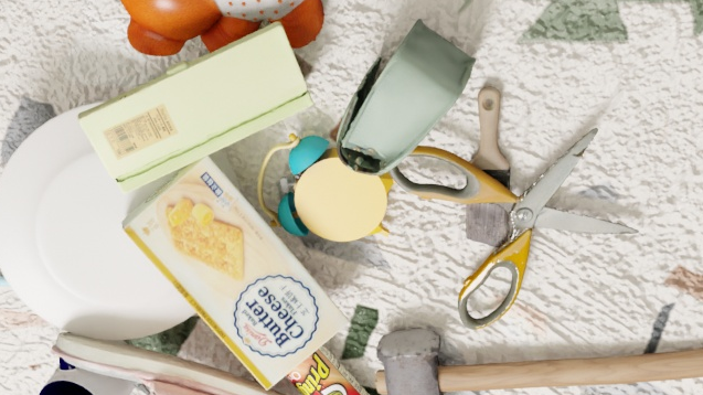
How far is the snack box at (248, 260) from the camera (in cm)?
94.2
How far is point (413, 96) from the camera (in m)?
0.795
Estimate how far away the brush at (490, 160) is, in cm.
89.1
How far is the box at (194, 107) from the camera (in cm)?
86.9
